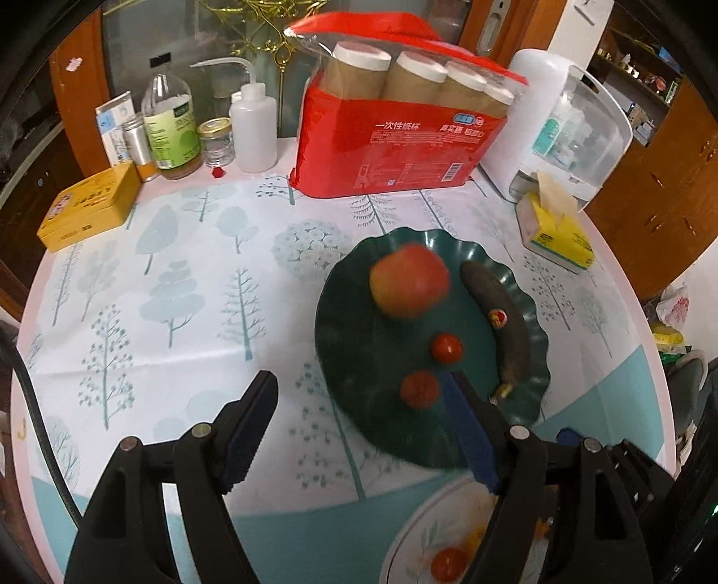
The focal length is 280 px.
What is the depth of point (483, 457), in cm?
7.0
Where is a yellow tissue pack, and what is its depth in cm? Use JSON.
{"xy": [562, 242], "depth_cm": 32.4}
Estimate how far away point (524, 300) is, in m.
0.277
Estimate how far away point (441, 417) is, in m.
0.219
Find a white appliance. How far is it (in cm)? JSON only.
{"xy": [557, 118], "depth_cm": 32.1}
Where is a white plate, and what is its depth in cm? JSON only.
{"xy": [457, 510], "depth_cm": 18.2}
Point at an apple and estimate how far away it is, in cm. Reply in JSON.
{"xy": [409, 278], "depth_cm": 21.1}
